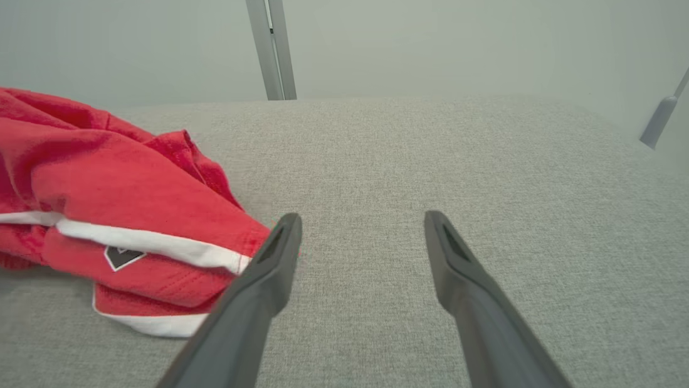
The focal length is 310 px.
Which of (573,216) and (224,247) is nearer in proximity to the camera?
(224,247)

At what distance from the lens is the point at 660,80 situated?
0.713 meters

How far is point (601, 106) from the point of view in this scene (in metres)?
0.763

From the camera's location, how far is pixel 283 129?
1.150 ft

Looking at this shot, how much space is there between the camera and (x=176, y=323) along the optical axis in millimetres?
172

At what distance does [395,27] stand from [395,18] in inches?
0.74

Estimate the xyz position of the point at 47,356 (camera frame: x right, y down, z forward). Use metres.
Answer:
(-0.169, 0.092, 0.168)

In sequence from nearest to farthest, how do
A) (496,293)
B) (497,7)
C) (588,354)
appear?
(496,293)
(588,354)
(497,7)

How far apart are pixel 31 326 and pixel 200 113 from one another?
29.7 centimetres

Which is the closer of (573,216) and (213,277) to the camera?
(213,277)

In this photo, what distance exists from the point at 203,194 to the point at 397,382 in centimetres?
15.4

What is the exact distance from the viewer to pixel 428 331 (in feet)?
0.558

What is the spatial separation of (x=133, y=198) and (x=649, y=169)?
0.427 metres

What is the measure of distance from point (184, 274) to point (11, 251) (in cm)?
11.9

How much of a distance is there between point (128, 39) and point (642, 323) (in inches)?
37.33

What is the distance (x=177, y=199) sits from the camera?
187 millimetres

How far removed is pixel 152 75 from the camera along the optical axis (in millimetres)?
744

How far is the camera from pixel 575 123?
357mm

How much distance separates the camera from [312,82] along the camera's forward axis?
2.498 feet

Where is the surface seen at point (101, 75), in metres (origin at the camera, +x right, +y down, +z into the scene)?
(-0.594, -0.290, 0.745)

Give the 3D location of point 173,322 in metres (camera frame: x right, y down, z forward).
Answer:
(-0.096, 0.072, 0.172)

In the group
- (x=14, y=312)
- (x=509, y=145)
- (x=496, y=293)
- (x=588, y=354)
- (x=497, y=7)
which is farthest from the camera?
(x=497, y=7)
